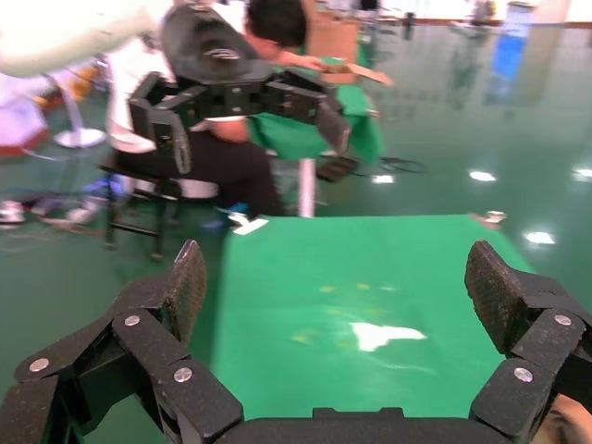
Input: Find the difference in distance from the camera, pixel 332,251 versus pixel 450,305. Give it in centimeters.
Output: That's about 13.2 cm.
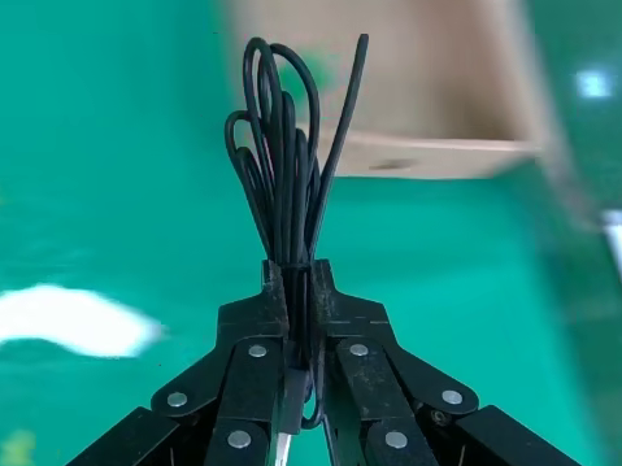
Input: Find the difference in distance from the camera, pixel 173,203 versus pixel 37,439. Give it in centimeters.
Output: That's about 6.5 cm.
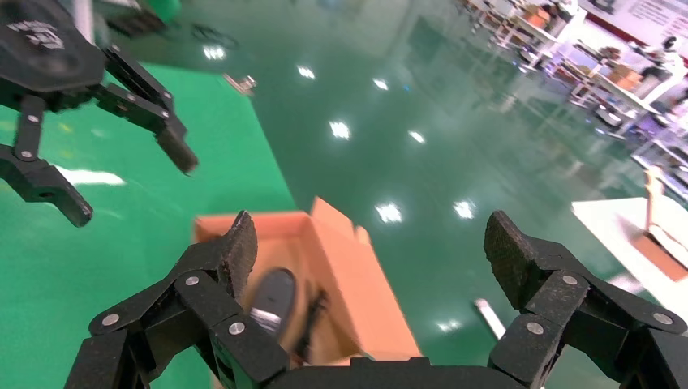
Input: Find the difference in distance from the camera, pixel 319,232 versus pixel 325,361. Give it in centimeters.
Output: That's about 10.8 cm.
